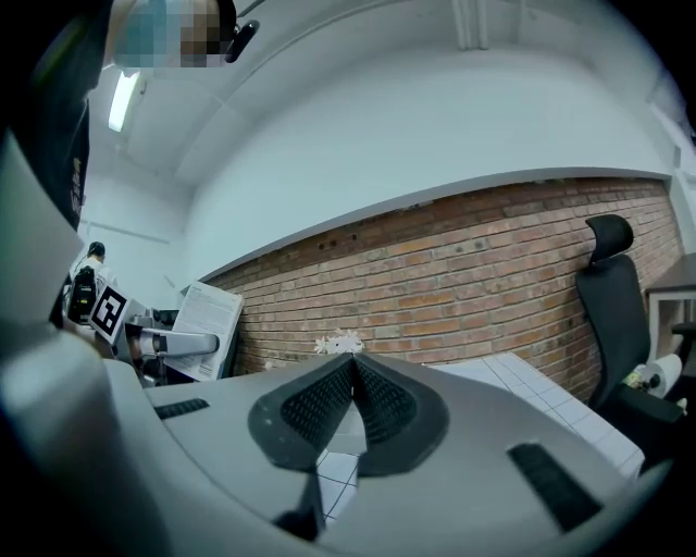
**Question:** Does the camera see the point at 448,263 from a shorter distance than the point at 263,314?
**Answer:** yes

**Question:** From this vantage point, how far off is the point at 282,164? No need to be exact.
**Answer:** approx. 960mm

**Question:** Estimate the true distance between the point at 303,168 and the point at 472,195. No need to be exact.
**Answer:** approx. 904mm

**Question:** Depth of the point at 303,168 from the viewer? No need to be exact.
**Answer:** approx. 854mm

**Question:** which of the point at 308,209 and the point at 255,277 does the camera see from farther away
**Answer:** the point at 255,277

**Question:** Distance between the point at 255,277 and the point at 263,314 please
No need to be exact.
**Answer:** approx. 289mm

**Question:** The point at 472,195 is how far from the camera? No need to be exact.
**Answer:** approx. 590mm

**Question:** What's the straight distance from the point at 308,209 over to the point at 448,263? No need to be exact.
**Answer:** approx. 699mm

